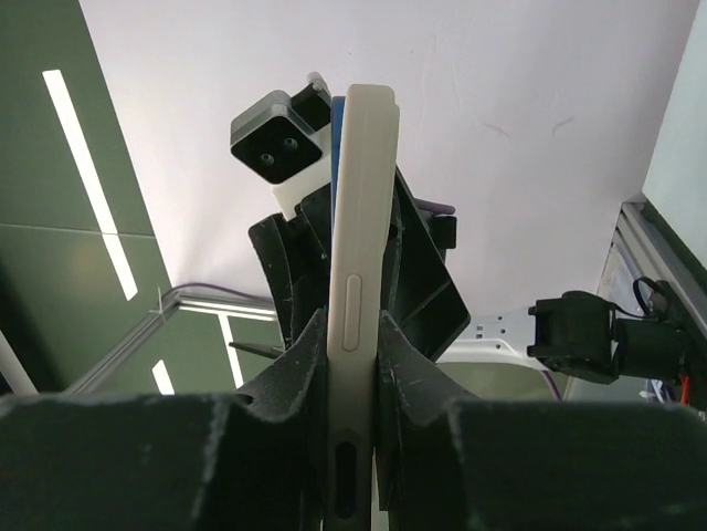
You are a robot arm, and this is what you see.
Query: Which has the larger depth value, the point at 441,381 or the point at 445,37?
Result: the point at 445,37
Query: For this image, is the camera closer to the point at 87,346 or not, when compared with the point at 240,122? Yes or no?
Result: No.
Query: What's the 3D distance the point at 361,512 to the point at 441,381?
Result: Roughly 4.0 cm in a straight line.
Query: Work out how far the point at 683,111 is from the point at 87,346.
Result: Best guess: 170.0 cm.
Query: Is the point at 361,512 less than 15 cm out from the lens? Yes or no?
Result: Yes.
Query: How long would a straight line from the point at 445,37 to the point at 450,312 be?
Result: Close to 54.7 cm.
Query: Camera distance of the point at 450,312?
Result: The camera is 22.7 cm from the point at 450,312.
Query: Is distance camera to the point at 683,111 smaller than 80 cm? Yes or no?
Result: Yes.
